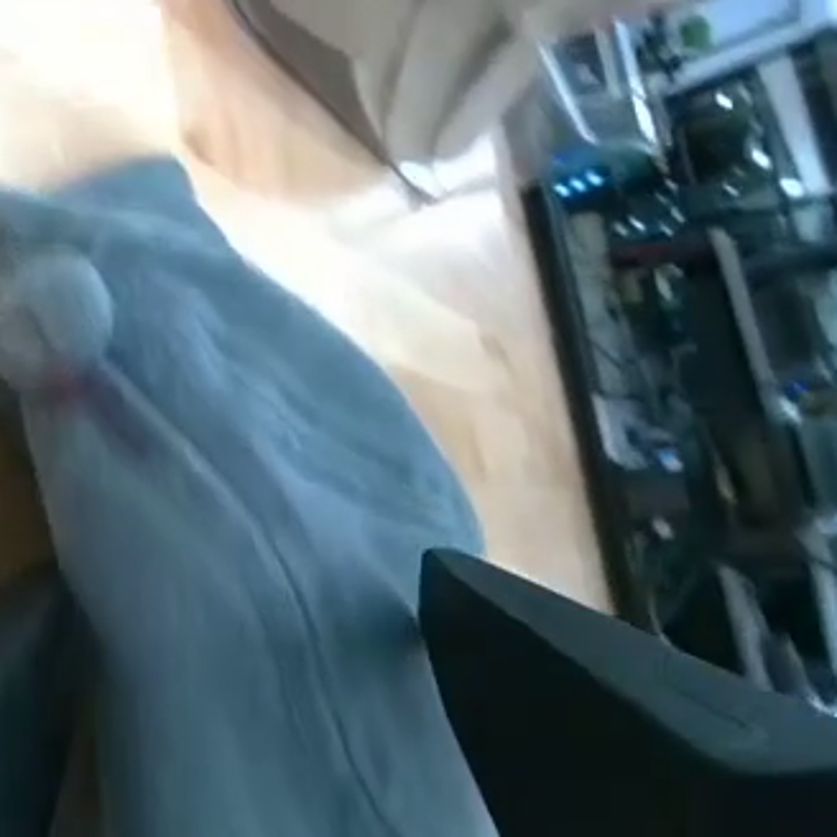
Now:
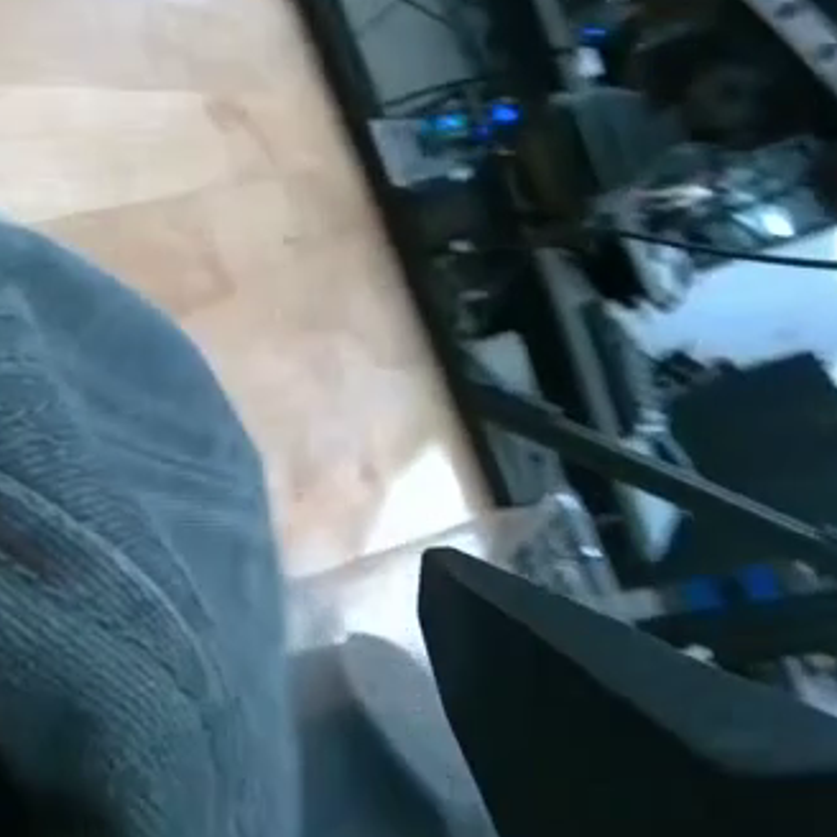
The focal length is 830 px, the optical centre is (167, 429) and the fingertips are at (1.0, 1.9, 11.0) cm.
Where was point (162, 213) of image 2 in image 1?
[447, 394]
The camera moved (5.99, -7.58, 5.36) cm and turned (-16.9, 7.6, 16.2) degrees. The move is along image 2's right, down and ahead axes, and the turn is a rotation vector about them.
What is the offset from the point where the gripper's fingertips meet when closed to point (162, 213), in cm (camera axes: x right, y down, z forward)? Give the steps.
Same point in image 1: (447, 394)
Lens distortion: small
Corrected for the turn = (447, 394) rotated by (16.9, -7.6, -16.2) degrees = (288, 81)
Parallax in y = 81 - 213 = -132 px
Pixels from centre = 81 - 429 = -348 px
Depth = (focal length * move down - pixels from centre * move ahead) / parallax = (830 * (-7.58) - (-348) * 5.36) / (-132) = (-6291.4 - (-1865.28)) / (-132) = -4426.12 / (-132) = 33.5 cm
Right of the camera = (x - centre x) * depth / focal length = (162 - 167) * 33.5 / 830 = -0.2 cm
Down from the camera = (y - centre y) * depth / focal length = (213 - 429) * 33.5 / 830 = -8.7 cm
From the fingertips = (right, down, depth) - fingertips = (-0.2, -8.7, 33.5) - (1.0, 1.9, 11.0) = (-1.2, -10.6, 22.5) cm
Between the fingers? no
